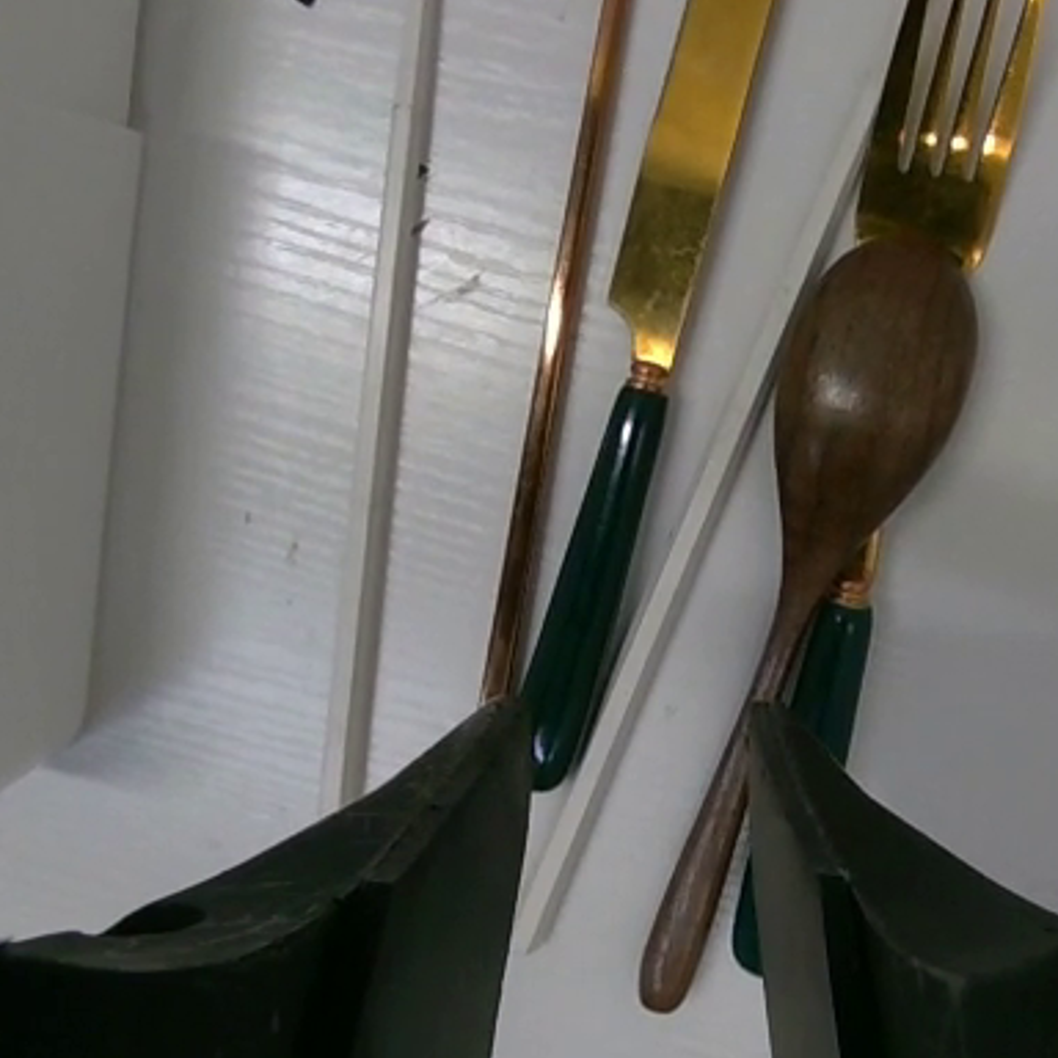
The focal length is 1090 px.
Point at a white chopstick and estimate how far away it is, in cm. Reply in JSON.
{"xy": [607, 737], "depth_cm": 21.6}
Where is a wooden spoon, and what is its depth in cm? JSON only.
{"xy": [877, 365], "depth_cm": 18.0}
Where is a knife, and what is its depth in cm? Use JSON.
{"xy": [692, 139], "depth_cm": 18.6}
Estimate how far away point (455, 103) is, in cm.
19.1
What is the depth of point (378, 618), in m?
0.22
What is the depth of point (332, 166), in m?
0.20
